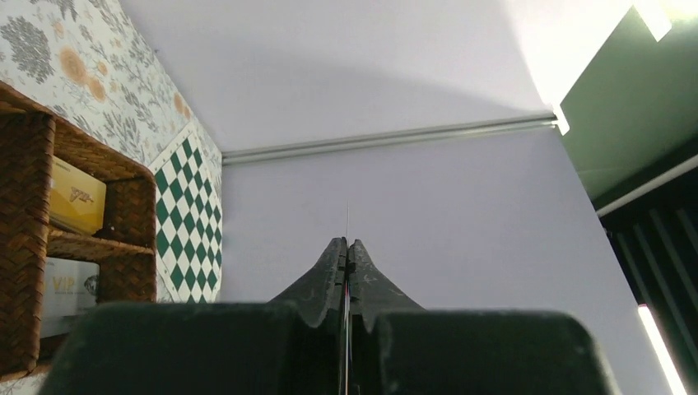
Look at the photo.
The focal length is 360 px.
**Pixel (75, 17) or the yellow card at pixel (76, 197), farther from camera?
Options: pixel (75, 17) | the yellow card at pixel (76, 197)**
pixel (75, 17)

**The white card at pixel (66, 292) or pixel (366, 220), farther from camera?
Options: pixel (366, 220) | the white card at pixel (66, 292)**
pixel (366, 220)

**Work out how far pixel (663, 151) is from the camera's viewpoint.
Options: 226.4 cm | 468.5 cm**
226.4 cm

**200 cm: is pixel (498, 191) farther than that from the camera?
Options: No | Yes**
No

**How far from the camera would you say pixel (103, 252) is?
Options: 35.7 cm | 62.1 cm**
35.7 cm

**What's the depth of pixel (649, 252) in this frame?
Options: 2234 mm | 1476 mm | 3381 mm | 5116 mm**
2234 mm

